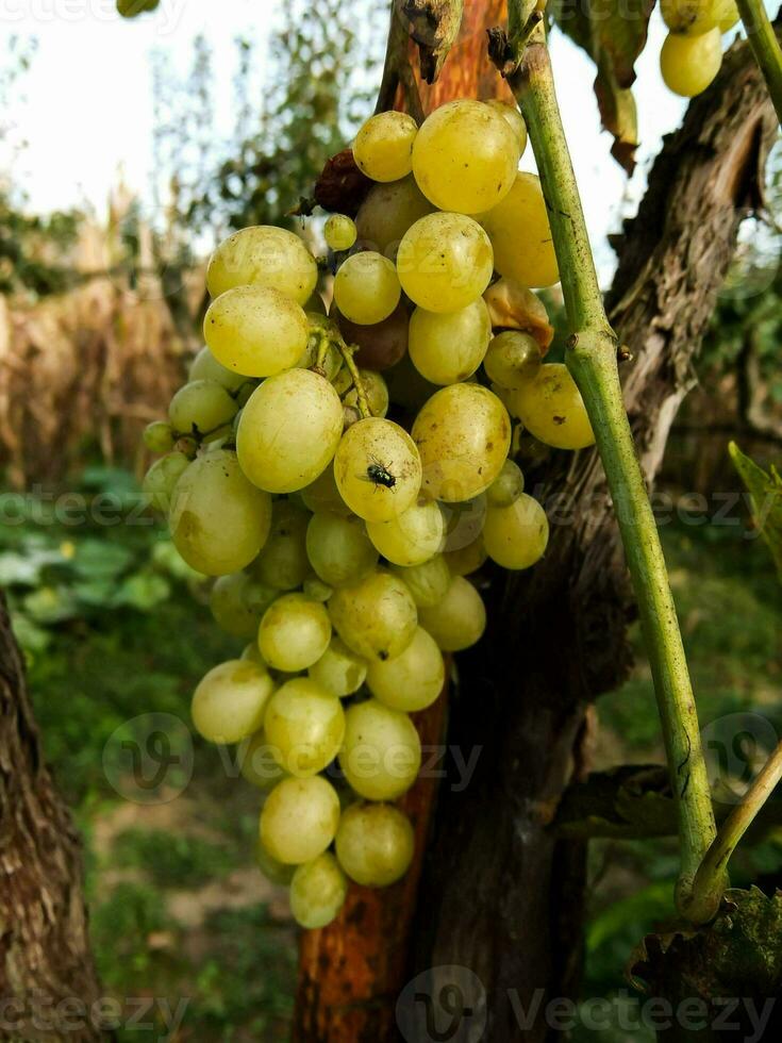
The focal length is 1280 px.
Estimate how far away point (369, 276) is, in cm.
25.3
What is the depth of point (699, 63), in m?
0.284
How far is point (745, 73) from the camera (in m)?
0.315
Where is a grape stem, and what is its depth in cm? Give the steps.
Pixel: (617, 453)
Endpoints: (515, 0), (713, 913)
Apparent span = sqrt((713 - 515)^2 + (913 - 0)^2) = 934 px
Physical span: about 16.2 cm
Distance = focal length * physical span / apparent span = 1280 * 16.2 / 934 = 22.2 cm
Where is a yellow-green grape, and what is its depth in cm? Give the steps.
Pixel: (289, 431)
Endpoints: (263, 487), (315, 374)
Apparent span = sqrt((315 - 263)^2 + (487 - 374)^2) = 124 px
Physical span: about 2.4 cm
Distance = focal length * physical span / apparent span = 1280 * 2.4 / 124 = 24.8 cm
